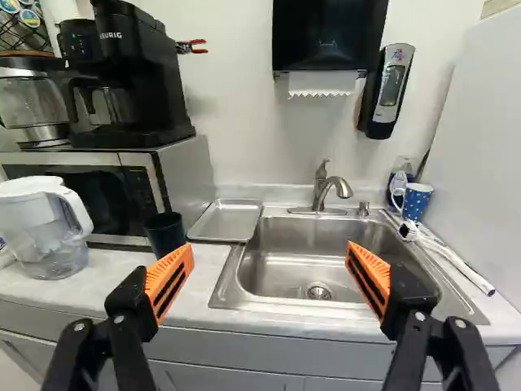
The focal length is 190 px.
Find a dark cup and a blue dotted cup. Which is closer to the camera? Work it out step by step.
Dark cup: at (164, 232), depth ≈ 46.5 cm
Blue dotted cup: at (417, 197), depth ≈ 72.9 cm
Compare the depths: 46.5 < 72.9
Closer to the camera: dark cup
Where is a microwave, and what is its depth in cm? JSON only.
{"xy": [125, 186], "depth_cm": 53.0}
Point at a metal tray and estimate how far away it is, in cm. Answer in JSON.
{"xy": [229, 220], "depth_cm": 80.2}
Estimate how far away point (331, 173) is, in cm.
89.7
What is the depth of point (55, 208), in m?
0.468
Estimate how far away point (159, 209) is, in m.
0.548
